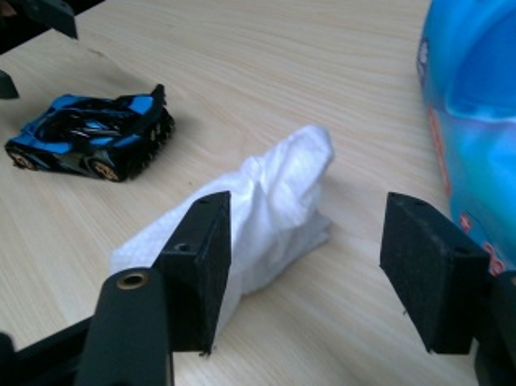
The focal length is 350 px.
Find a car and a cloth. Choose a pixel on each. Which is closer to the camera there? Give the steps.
Car: pixel (96, 138), depth ≈ 23.4 cm
Cloth: pixel (279, 225), depth ≈ 15.1 cm
Comparison: 15.1 < 23.4
Answer: cloth
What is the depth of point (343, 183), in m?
0.193
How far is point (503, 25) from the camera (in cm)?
13.8
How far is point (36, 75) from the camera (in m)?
0.411
